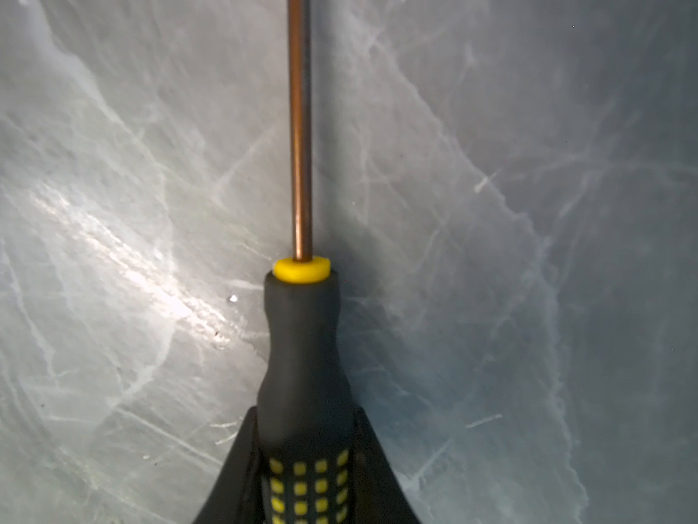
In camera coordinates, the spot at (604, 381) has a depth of 99 millimetres.
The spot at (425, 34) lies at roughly 67 millimetres from the camera.
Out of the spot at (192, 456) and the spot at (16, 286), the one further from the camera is the spot at (192, 456).
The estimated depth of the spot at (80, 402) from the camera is 92 millimetres.
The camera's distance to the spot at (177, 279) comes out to 80 millimetres.
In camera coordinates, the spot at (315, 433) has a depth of 75 millimetres.
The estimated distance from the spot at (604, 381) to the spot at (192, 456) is 137 millimetres.
